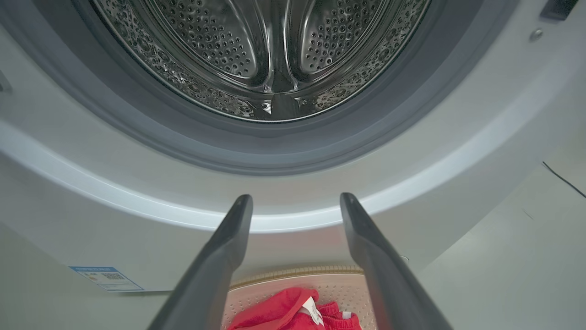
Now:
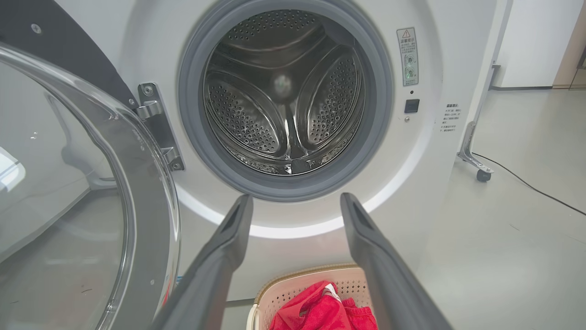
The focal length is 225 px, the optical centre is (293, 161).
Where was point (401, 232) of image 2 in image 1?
[428, 230]
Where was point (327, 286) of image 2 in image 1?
[306, 302]
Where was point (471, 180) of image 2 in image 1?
hidden
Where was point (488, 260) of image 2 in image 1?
[498, 249]
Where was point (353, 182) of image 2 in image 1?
[380, 151]
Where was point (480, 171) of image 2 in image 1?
hidden
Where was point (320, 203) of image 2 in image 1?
[312, 181]
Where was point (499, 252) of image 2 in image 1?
[511, 240]
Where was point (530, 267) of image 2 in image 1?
[543, 263]
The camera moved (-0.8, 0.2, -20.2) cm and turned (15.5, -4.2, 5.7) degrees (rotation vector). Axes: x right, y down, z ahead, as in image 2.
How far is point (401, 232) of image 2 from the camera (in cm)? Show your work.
Same point in image 1: (428, 230)
Lens distortion: small
Without the rotation = (428, 230) rotated by (-15.5, 4.2, -5.7) degrees = (482, 292)
Shift in x = 482 - 401 = 81 px
Pixels from centre = 482 - 293 = 189 px
Depth = (focal length · move right - pixels from centre · move ahead) / shift = (225 · (-0.8) - 189 · (-20.2)) / 81 = (-180 - (-3817.8)) / 81 = 3637.8 / 81 = 44.9 cm
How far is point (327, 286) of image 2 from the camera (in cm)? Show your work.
Same point in image 1: (306, 302)
Lens distortion: small
Without the rotation = (306, 302) rotated by (-15.5, 4.2, -5.7) degrees = (350, 406)
Shift in y = 406 - 286 = 120 px
Pixels from centre = 406 - 161 = 245 px
Depth = (focal length · move down - pixels from centre · move ahead) / shift = (225 · 0.2 - 245 · (-20.2)) / 120 = (45 - (-4949)) / 120 = 4994 / 120 = 41.6 cm
